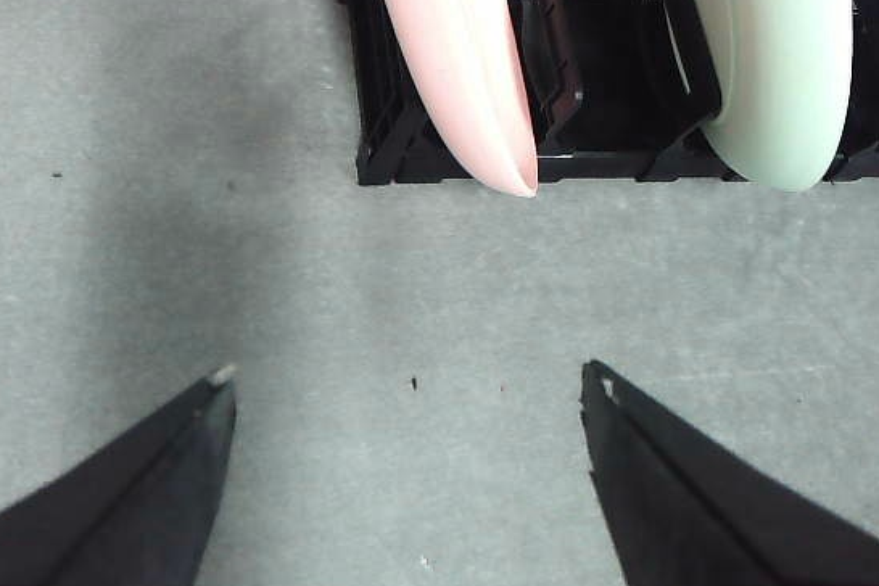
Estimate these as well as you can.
* **the rack at pixel <606, 131> side relative to gripper (left/right):** Right
* **end effector to the rack at pixel <606, 131> axial:** 27.8cm
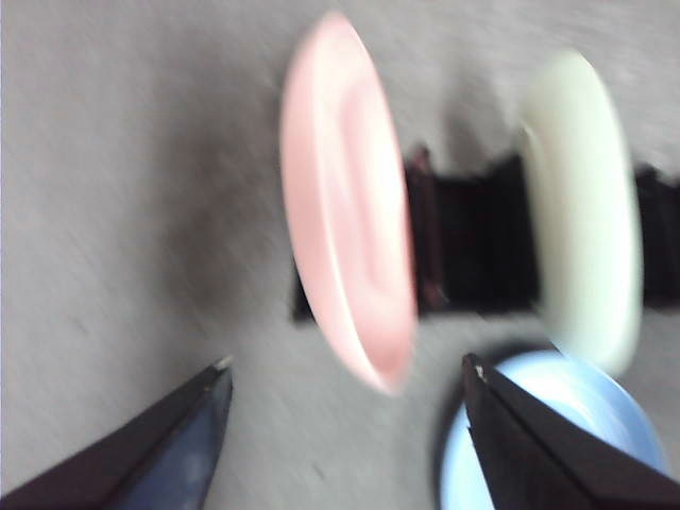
* **the blue plate at pixel <597, 406> side relative to gripper (left/right):** Right
* **end effector to the green plate at pixel <579, 203> axial:** 13.5cm
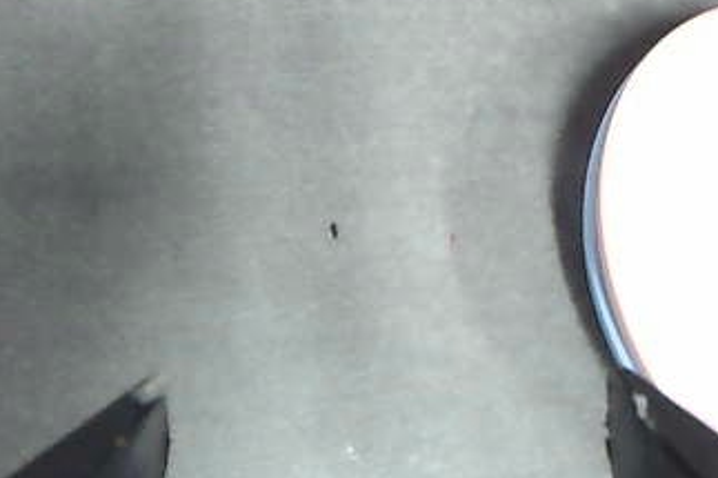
* **the blue plate at pixel <594, 265> side relative to gripper (left/right):** Right
* **end effector to the blue plate at pixel <594, 265> axial:** 20.4cm
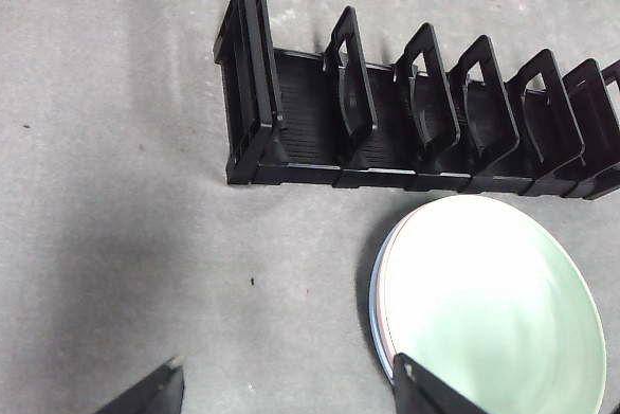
* **the green plate at pixel <492, 306> side relative to gripper (left/right):** Right
* **end effector to the green plate at pixel <492, 306> axial:** 26.4cm
